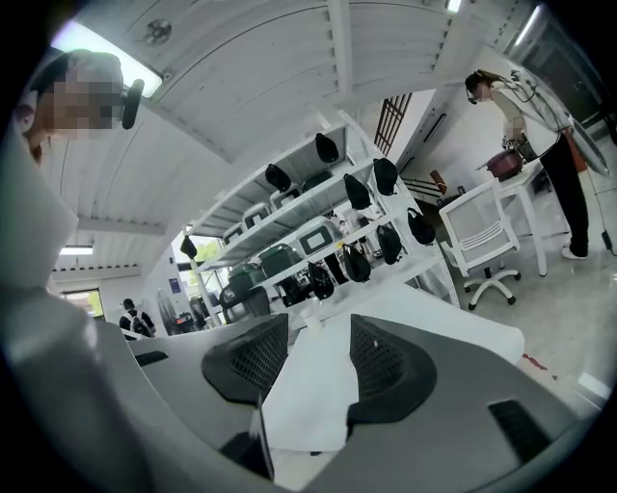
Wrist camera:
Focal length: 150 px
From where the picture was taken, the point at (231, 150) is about 6 feet away.
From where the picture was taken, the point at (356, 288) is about 4 feet away.
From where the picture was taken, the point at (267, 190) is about 5 feet away.
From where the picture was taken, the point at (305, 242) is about 4 feet away.
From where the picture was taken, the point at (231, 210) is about 5 feet away.
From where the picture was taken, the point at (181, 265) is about 13 feet away.
